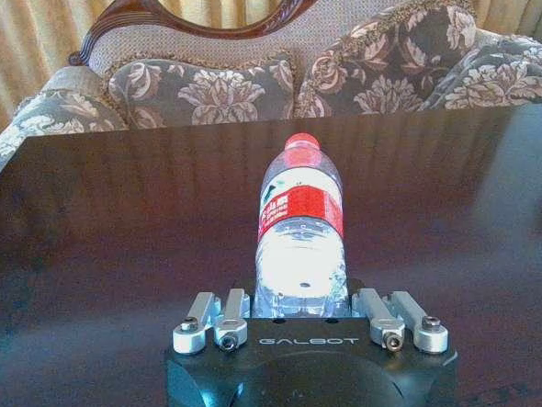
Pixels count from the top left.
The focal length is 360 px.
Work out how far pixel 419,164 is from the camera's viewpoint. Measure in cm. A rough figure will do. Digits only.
39
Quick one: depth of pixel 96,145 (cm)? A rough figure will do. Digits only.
42
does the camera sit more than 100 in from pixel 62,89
no
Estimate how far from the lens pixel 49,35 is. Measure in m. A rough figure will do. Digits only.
1.83
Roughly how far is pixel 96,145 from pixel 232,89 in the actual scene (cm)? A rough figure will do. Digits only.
100
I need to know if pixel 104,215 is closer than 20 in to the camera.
yes
